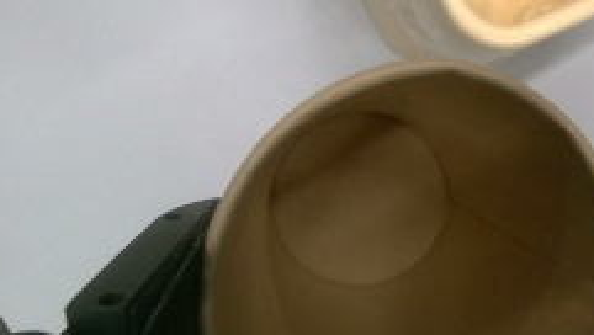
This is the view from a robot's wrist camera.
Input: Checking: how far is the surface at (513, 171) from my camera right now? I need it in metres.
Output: 0.098 metres or so.
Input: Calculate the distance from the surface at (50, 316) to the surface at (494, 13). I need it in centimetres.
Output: It's about 33.7 centimetres.
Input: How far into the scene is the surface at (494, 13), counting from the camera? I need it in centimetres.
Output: Its depth is about 33.1 centimetres.
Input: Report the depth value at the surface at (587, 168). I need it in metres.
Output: The camera is 0.077 metres from the surface at (587, 168).
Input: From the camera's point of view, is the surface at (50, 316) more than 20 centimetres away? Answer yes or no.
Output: Yes
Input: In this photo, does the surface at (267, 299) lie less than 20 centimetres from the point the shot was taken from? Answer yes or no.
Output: Yes
